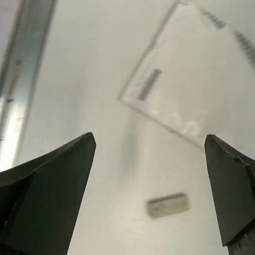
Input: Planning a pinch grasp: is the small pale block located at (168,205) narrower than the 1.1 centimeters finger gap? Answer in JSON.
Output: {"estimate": false}
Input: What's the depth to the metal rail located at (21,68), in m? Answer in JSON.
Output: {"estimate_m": 0.30}
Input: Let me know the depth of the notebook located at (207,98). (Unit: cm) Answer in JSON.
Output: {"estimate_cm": 33}
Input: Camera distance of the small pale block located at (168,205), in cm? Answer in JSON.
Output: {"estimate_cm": 31}
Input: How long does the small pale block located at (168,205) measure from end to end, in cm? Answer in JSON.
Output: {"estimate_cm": 6}
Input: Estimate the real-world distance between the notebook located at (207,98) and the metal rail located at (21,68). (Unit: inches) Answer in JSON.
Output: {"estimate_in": 10}
